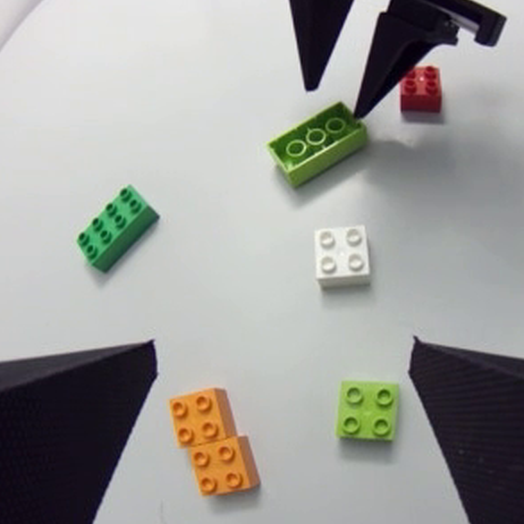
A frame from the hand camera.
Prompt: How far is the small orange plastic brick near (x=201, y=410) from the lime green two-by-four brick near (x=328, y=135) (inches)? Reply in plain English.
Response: About 7.7 in apart.

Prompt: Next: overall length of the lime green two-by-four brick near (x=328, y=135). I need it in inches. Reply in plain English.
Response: 2.5 in end to end.

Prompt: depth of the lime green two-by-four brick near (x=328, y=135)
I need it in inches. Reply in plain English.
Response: I'd say 10.7 in.

